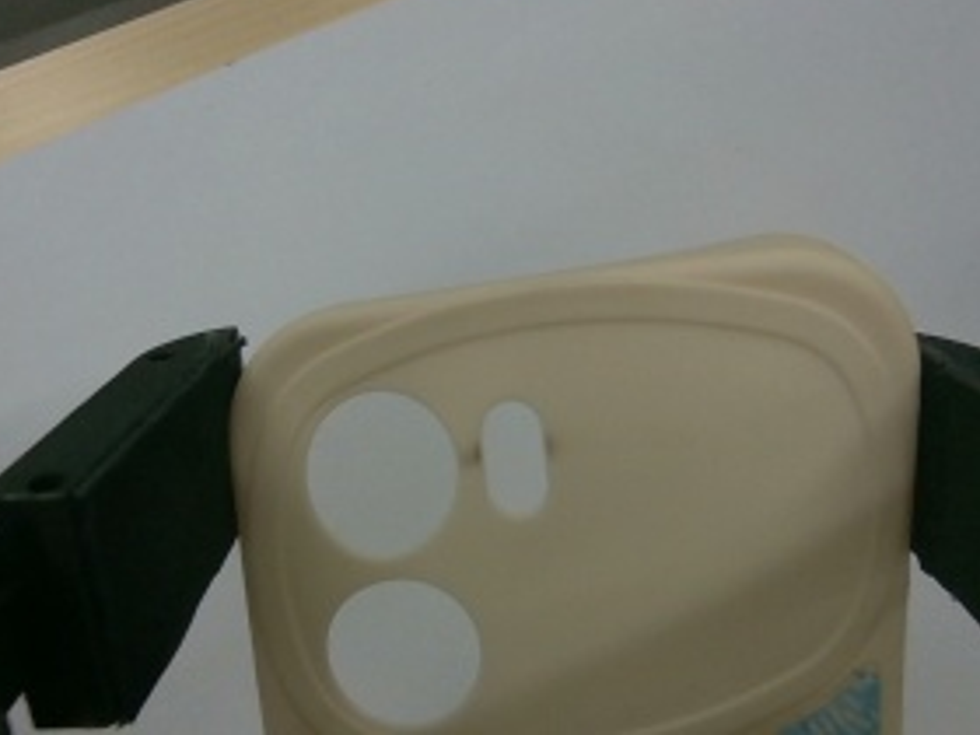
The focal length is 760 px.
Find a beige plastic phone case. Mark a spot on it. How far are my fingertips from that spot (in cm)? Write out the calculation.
Where the fingertips would meet: pixel (560, 366), depth ~ 11.4 cm
Beige plastic phone case: pixel (575, 463), depth ~ 8.2 cm
Forward = object depth - fingertip depth = 8.2 - 11.4 = -3.2 cm
Right of the fingertips ~ -0.1 cm
Down from the fingertips ~ 0.8 cm
Total distance = sqrt(forward**2 + right**2 + down**2) = sqrt((-3.2)**2 + (-0.1)**2 + 0.8**2) = 3.3 cm
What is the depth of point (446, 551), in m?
0.080
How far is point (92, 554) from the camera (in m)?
0.062
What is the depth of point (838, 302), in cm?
8.2
